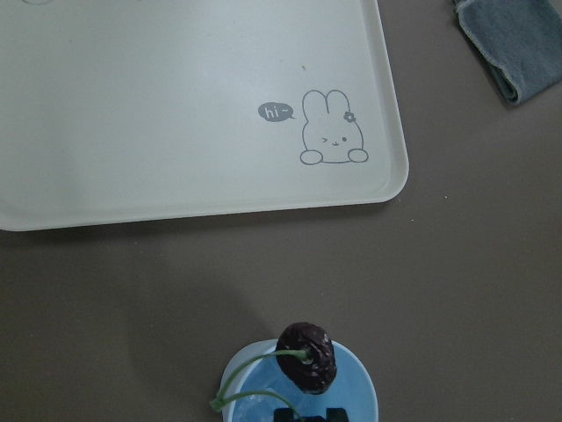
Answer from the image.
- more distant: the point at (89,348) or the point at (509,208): the point at (509,208)
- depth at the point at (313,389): 18.0 cm
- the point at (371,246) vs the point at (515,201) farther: the point at (515,201)
